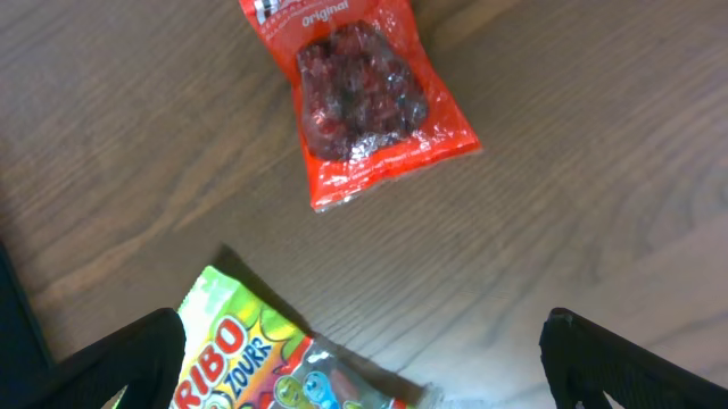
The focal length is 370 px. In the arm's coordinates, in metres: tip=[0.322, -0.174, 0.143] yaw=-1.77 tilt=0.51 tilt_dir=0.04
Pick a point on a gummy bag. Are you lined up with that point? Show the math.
Gummy bag: at (382, 123)
Where the gripper would land: (391, 271)
Error right in the picture ≈ -0.004 m
Error up in the picture ≈ 0.092 m
Picture right, in the arm's axes = (cos(yaw), sin(yaw)) = (cos(-1.77), sin(-1.77)) = (-0.198, -0.980)
Picture up, in the arm's axes = (-sin(yaw), cos(yaw)) = (0.980, -0.198)
Move = error right × picture right + error up × picture up = -0.004 × (-0.198, -0.980) + 0.092 × (0.980, -0.198) = (0.091, -0.014) m
Goal = tip + move = (0.322, -0.174) + (0.091, -0.014) = (0.413, -0.188) m
Distance to move = √(0.091² + (-0.014)²) = 0.092 m
Lined up (within 0.02 m)? 0.092 ≥ 0.02, so no
